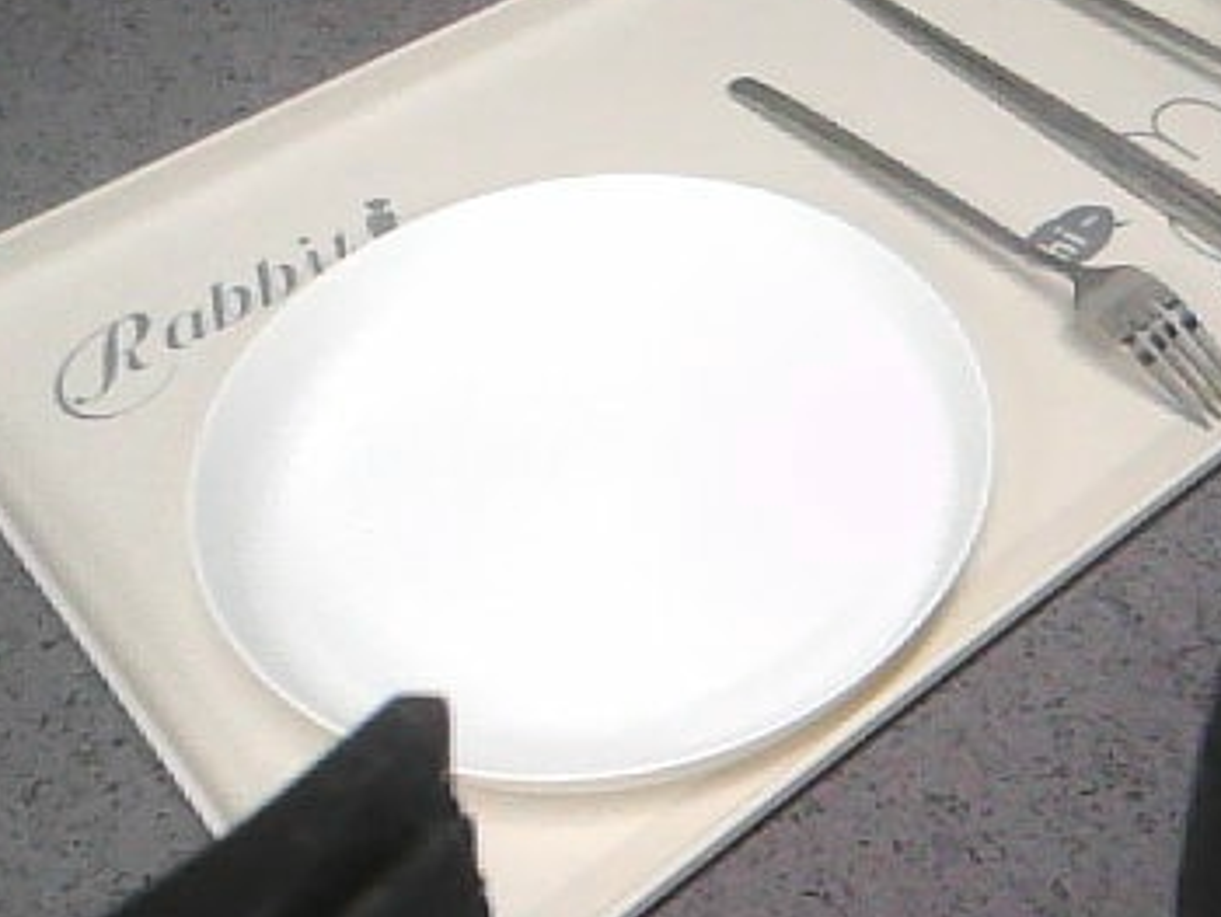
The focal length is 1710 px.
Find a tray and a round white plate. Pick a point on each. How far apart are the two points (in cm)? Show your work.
Tray: at (61, 350), depth ≈ 44.4 cm
Round white plate: at (612, 461), depth ≈ 41.2 cm
Gap across the image ≈ 14.9 cm
Depth gap = 44.4 − 41.2 = 3.2 cm
Distance = √(gap across the image² + depth gap²) = √(14.9² + 3.2²) = 15.2 cm
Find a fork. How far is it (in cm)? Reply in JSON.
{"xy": [1132, 312], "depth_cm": 42.5}
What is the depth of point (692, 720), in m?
0.362
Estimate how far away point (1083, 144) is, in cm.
48.9
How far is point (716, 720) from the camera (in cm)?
36.0
